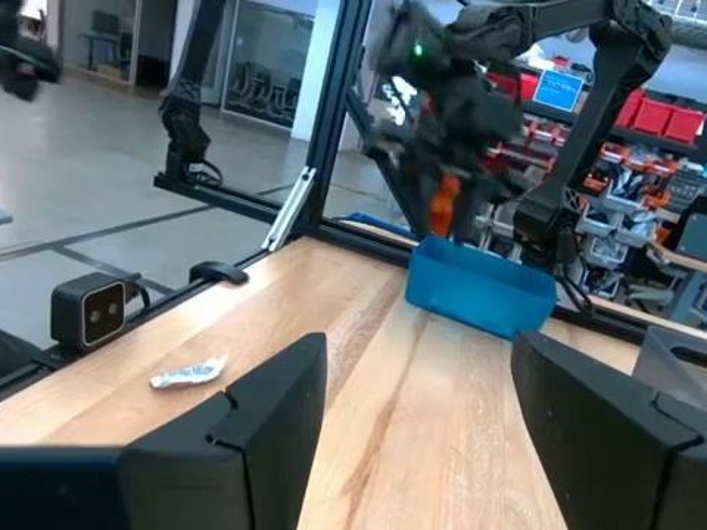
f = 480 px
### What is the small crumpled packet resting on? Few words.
The wooden tabletop

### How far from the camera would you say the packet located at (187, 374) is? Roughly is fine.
369 mm

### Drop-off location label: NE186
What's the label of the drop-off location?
The drop-off location label is NE186.

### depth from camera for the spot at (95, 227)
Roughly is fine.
2614 mm

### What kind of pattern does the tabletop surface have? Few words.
Light wood grain

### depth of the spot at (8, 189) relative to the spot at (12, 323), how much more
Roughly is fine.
1113 mm

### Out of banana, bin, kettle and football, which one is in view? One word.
Bin

